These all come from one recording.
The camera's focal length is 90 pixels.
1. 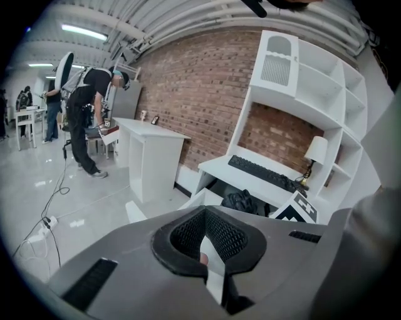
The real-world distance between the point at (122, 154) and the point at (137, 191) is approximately 72.2 centimeters.
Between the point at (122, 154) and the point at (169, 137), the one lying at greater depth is the point at (122, 154).
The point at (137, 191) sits 91.4 centimeters from the camera.
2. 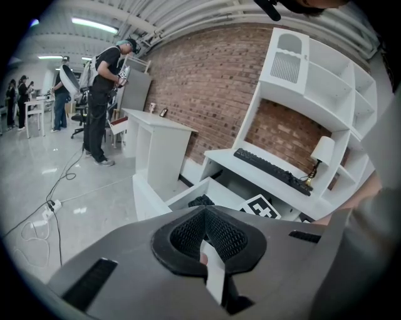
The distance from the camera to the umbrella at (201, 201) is 28.4 centimeters.
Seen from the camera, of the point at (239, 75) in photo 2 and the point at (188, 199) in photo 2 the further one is the point at (239, 75) in photo 2.
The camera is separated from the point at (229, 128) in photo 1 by 91.4 centimeters.
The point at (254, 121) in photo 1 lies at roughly 78.8 centimeters from the camera.
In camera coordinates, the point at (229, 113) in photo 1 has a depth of 89.0 centimeters.
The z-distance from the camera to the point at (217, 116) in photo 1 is 95.2 centimeters.
